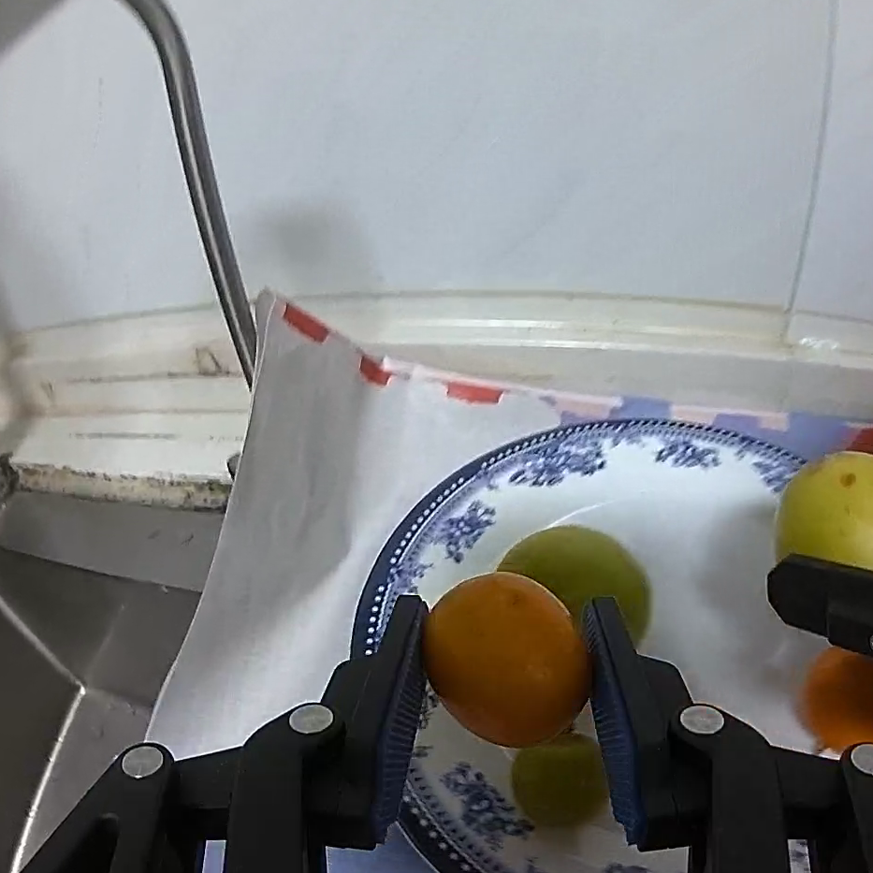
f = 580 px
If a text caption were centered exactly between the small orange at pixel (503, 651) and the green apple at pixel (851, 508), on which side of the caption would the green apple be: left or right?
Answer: Right.
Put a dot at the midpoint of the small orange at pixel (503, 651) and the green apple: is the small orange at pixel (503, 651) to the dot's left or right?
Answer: Left.
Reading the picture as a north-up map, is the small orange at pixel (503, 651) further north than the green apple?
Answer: No.
